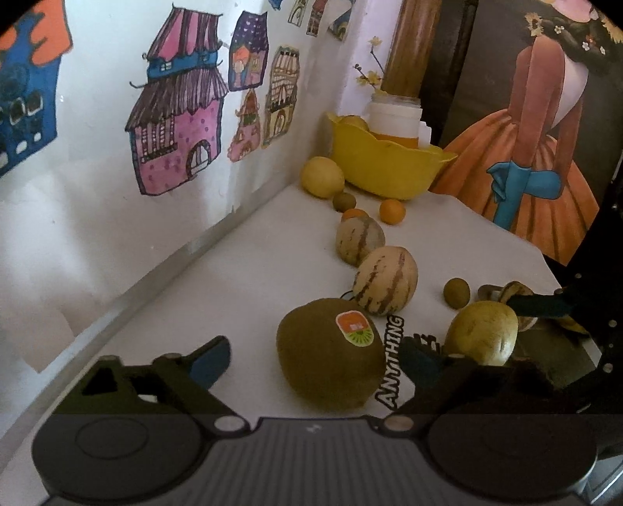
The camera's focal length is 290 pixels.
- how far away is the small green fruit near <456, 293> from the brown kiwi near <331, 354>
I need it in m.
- Estimated: 0.172 m.
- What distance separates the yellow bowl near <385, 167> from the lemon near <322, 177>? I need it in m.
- About 0.095 m, straight-line.
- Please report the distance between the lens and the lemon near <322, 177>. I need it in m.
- 0.362 m.
